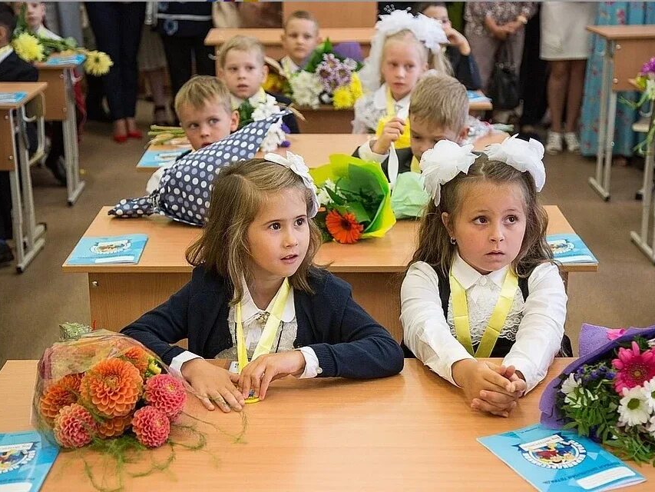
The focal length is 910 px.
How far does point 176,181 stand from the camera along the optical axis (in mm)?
2752

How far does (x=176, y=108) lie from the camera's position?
3455 mm

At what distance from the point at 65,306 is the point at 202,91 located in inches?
54.3

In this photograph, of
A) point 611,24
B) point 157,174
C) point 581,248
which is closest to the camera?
point 581,248

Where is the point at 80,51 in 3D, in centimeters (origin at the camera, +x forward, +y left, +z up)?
(590, 159, 125)

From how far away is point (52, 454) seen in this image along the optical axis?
1.48 meters

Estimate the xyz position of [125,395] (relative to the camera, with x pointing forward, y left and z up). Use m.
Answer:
(1.45, 0.32, -0.24)

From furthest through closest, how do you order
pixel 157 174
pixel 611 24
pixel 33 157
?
pixel 611 24, pixel 33 157, pixel 157 174

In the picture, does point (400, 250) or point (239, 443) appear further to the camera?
point (400, 250)

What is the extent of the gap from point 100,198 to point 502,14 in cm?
323

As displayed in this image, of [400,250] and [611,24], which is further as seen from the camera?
[611,24]

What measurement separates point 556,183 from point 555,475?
4772 mm

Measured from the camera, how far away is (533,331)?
6.14 feet

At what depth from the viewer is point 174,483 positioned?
1404 mm

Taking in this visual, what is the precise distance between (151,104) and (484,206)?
275 inches

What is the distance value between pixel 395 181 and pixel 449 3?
4532 mm

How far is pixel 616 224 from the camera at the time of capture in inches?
205

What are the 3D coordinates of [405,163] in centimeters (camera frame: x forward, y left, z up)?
(312, -27, 28)

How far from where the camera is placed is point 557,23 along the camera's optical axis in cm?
652

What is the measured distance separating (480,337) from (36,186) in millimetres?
4617

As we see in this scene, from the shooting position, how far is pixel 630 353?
147 centimetres

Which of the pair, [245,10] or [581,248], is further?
[245,10]

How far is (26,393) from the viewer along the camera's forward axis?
171 cm
